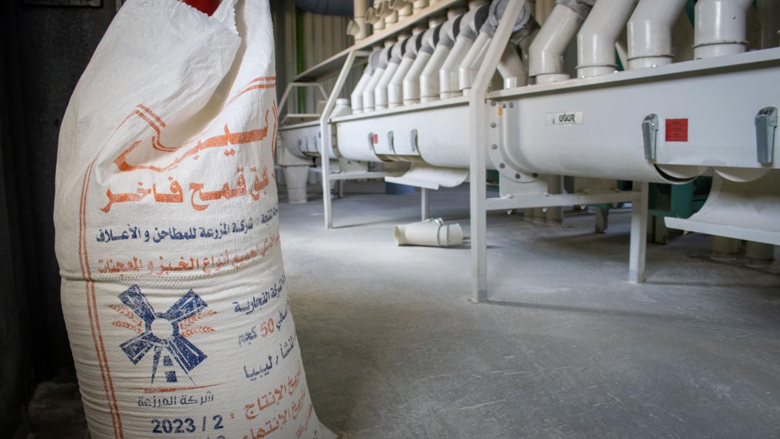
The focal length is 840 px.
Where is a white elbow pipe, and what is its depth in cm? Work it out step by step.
Location: (438, 59)
Endpoints: (422, 101), (460, 13)
Apparent span = √((460 - 422)² + (101 - 13)²) = 96 px
True span ≈ 48.3 cm
Distance = focal length · true span / apparent span = 840 · 48.3 / 96 = 422.6 cm
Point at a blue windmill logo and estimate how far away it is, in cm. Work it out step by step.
Location: (162, 332)
Endpoints: (133, 285), (188, 373)
Apparent span = √((188 - 133)² + (373 - 285)²) = 104 px
True span ≈ 20.7 cm
Distance = focal length · true span / apparent span = 840 · 20.7 / 104 = 167.2 cm
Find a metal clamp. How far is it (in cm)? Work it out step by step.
Location: (766, 133)
Endpoints: (764, 164), (767, 107)
Apparent span = √((767 - 764)² + (164 - 107)²) = 57 px
True span ≈ 15.2 cm
Distance = focal length · true span / apparent span = 840 · 15.2 / 57 = 224.0 cm
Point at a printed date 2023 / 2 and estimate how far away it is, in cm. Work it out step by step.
Location: (184, 425)
Endpoints: (152, 427), (221, 423)
Apparent span = √((221 - 152)² + (427 - 423)²) = 69 px
True span ≈ 14.1 cm
Distance = focal length · true span / apparent span = 840 · 14.1 / 69 = 171.7 cm
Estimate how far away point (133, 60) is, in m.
1.724
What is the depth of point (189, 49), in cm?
171.3
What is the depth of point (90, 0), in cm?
229.3
